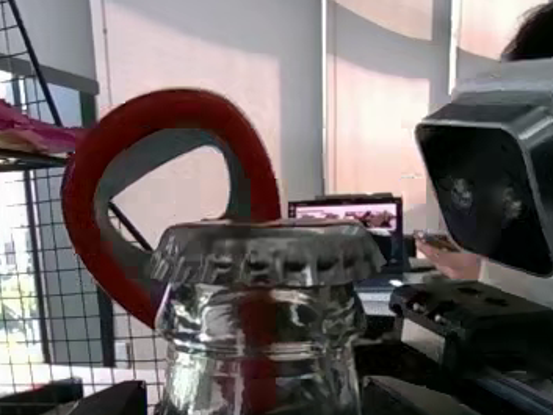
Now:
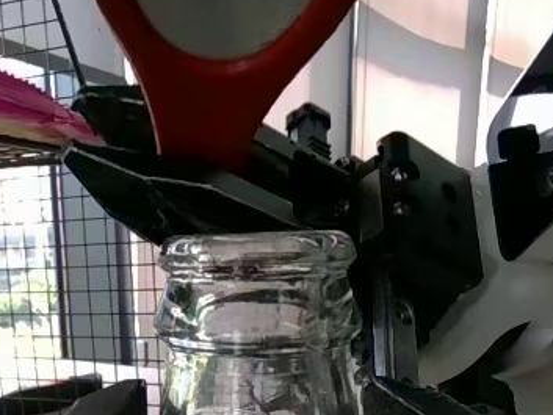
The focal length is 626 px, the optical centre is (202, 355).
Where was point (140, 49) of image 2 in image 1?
moved
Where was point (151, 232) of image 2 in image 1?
moved
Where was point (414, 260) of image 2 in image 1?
moved
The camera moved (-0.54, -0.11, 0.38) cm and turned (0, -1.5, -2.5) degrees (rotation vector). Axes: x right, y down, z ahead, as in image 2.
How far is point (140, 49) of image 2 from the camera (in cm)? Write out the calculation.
Match in image 1: it moved, so can't triangulate
Depth by eye ≈ 8.2 cm
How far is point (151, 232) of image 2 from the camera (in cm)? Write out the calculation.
Match in image 1: it moved, so can't triangulate
Depth by eye ≈ 12.5 cm
